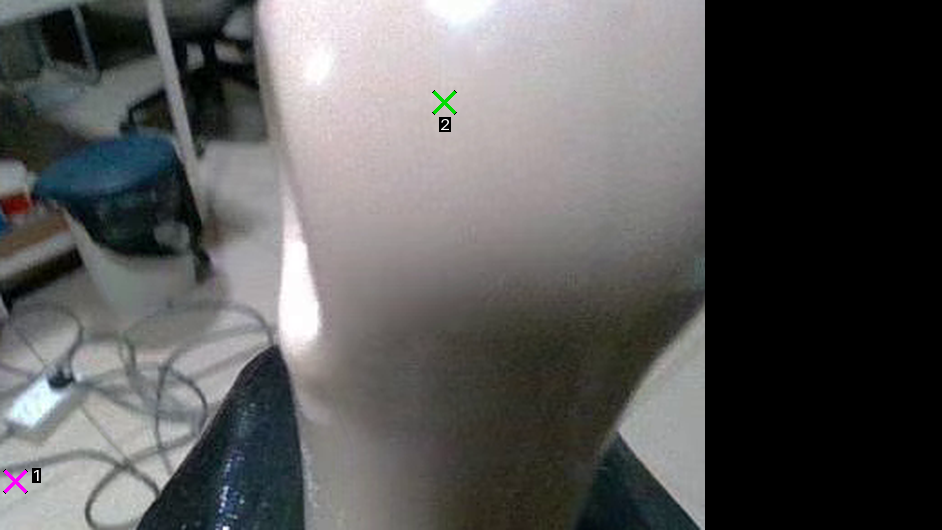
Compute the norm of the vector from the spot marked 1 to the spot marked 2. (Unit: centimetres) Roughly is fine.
about 113 cm

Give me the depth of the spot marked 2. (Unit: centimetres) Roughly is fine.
about 6 cm

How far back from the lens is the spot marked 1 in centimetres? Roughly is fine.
about 103 cm

